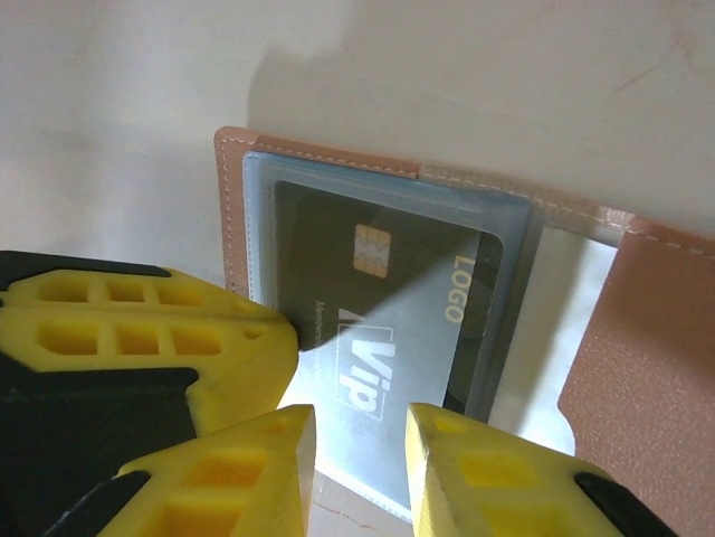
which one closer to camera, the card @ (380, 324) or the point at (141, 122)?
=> the card @ (380, 324)
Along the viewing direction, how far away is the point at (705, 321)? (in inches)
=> 3.2 in
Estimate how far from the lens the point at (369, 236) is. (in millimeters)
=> 95 mm
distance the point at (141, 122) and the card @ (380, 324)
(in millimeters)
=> 104 mm
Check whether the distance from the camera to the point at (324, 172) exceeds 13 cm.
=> no
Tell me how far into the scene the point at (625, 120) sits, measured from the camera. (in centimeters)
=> 7.6 cm
